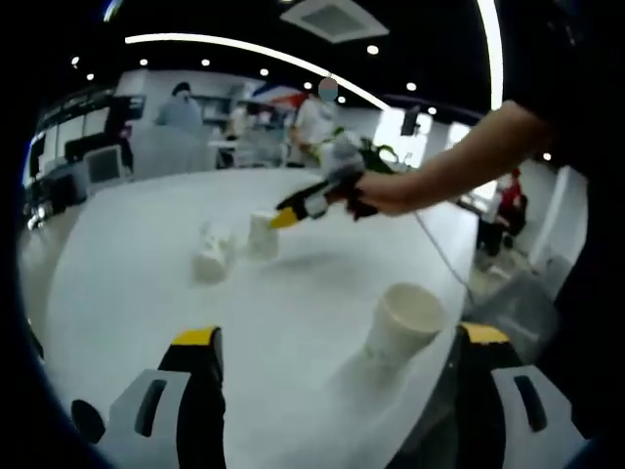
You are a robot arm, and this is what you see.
What distance separates the spot at pixel (285, 393) from the camera?
17.0 centimetres
What distance separates the spot at pixel (274, 347) from the camera?
22.1 centimetres
What distance separates the upright paper cup located at (402, 324) from the camera?
16.7 centimetres
What distance separates the spot at pixel (278, 373) from the camera?
19.0 centimetres
